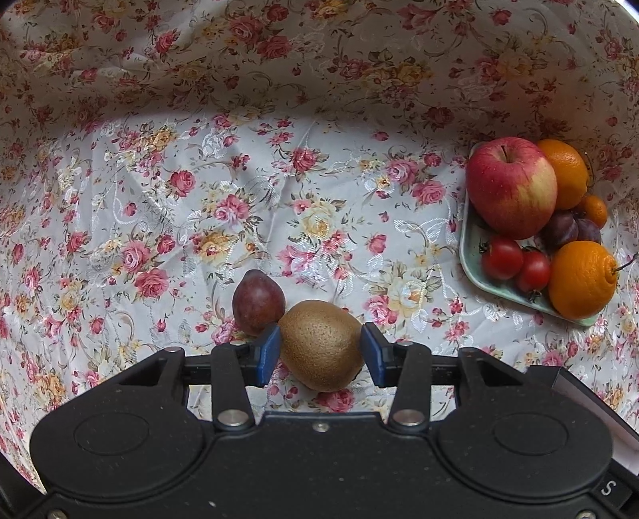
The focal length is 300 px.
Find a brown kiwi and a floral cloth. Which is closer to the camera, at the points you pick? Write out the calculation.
Brown kiwi: pixel (320, 334), depth ≈ 15.9 cm
Floral cloth: pixel (180, 146), depth ≈ 23.0 cm
Depths: 15.9 < 23.0
Closer to the camera: brown kiwi
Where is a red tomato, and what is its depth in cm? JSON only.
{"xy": [502, 256], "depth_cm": 18.7}
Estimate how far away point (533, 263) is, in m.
0.187
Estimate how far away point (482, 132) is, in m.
0.232
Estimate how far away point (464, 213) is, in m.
0.214
